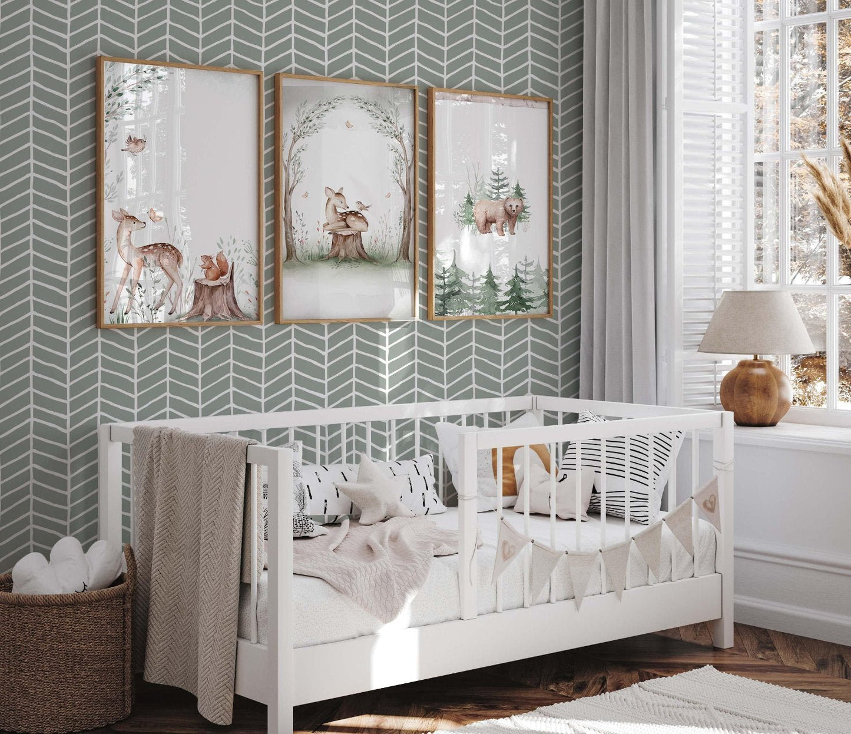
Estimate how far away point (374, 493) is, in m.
3.13
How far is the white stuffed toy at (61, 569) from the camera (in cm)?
260.5
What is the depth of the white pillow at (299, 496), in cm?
297.9
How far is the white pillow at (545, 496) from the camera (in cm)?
330.3
